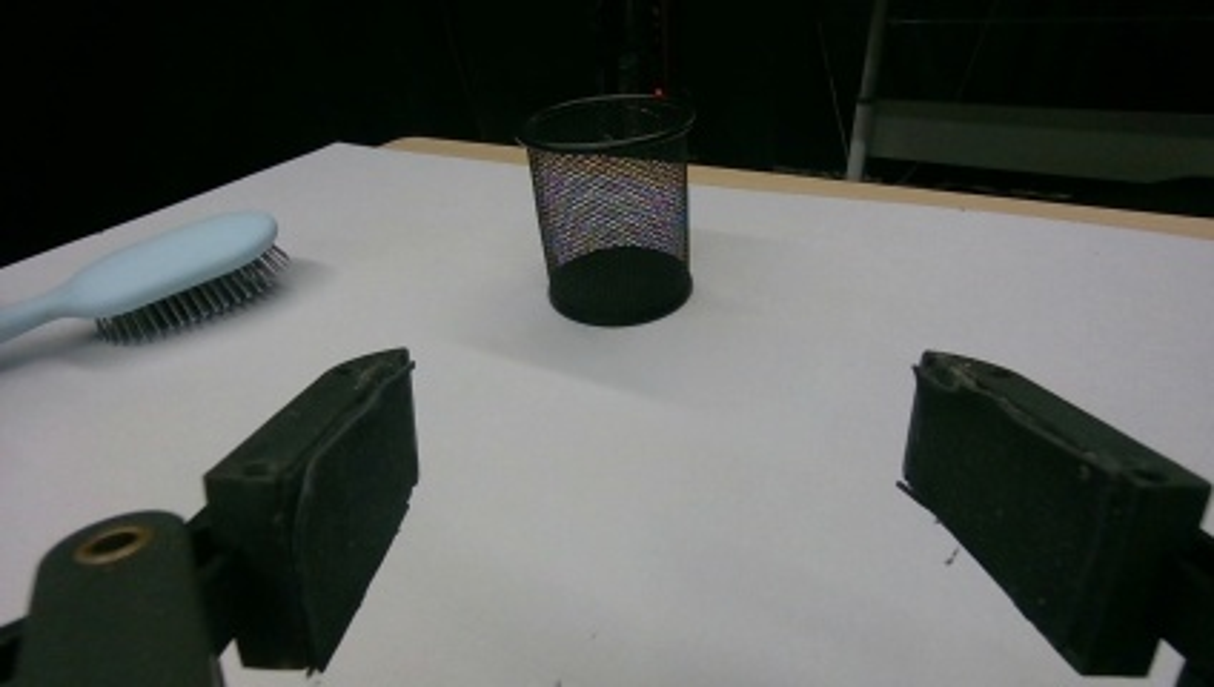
If the pale blue plastic hairbrush and the cup traded places in a tray, with the pale blue plastic hairbrush moving to where the cup is, which way in the image would the pale blue plastic hairbrush move, left or right?
Answer: Right
If the wrist camera rolled 180 degrees about its lens axis, on which side of the pale blue plastic hairbrush would the cup appear, right or left?
Answer: Left
